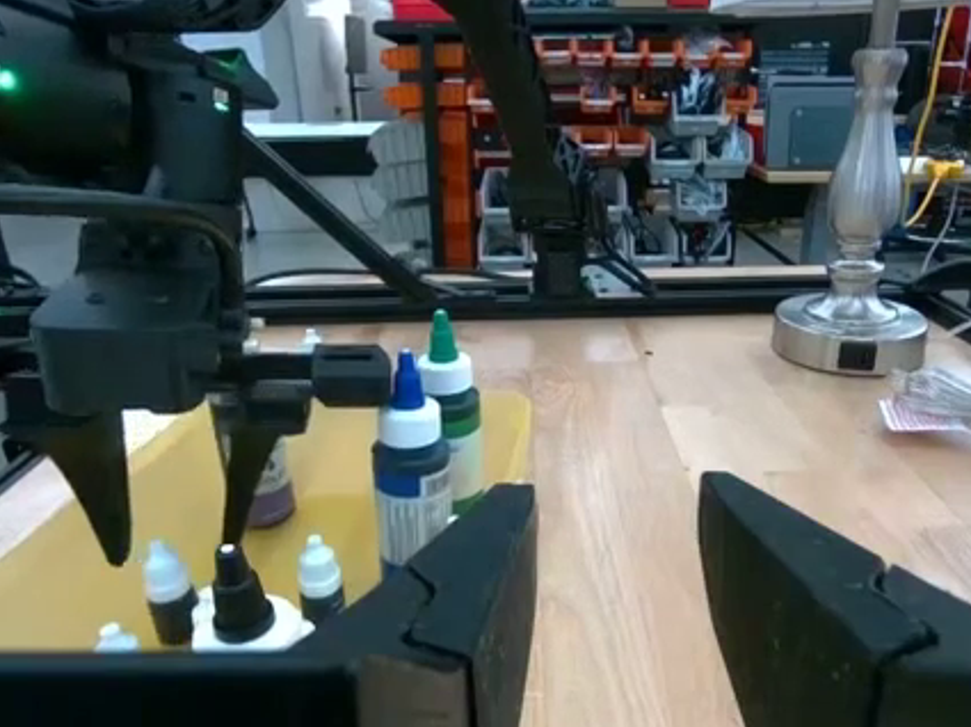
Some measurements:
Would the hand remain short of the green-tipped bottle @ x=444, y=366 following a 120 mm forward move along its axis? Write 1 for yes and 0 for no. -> 1
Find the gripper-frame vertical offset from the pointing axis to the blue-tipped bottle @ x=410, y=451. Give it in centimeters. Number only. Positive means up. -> -8.4
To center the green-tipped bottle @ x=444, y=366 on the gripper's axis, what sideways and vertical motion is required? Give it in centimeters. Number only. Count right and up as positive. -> -6.2, -7.0
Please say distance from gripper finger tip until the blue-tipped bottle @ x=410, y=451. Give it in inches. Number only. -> 8.4
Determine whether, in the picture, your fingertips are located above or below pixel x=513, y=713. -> above
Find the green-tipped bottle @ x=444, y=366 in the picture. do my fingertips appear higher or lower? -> lower
